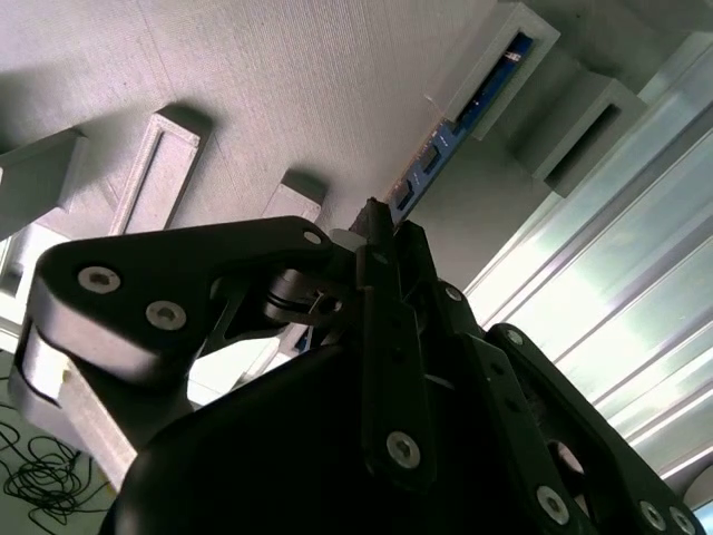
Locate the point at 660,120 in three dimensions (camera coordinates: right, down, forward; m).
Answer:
(0.111, -0.053, 0.159)

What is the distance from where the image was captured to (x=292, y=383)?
74mm

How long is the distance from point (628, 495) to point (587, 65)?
130mm

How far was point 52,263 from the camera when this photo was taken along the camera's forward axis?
7.1 cm

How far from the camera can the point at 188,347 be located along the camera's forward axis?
0.069 m

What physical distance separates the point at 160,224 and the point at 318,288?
92 mm

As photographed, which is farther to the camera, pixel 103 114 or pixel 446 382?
pixel 103 114

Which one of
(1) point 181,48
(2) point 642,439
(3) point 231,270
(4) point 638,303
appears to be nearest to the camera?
(3) point 231,270

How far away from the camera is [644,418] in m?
0.237

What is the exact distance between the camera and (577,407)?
0.097 m

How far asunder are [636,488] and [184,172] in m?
0.155

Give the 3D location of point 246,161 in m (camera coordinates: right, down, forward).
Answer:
(-0.040, -0.039, 0.164)

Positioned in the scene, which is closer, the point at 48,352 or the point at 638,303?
the point at 48,352

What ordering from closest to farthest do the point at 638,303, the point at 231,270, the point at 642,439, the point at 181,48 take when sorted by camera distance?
the point at 231,270 < the point at 181,48 < the point at 638,303 < the point at 642,439

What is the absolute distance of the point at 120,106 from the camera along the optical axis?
0.508ft

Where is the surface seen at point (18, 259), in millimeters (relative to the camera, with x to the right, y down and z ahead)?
(-152, -3, 197)

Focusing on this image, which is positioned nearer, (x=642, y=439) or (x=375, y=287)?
(x=375, y=287)

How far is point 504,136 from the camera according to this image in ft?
0.516

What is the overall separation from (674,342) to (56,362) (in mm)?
247

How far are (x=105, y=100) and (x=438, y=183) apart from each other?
123 mm

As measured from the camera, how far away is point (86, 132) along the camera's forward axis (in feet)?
0.525

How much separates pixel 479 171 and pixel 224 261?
0.360ft

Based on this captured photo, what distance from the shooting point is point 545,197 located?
16.8 centimetres
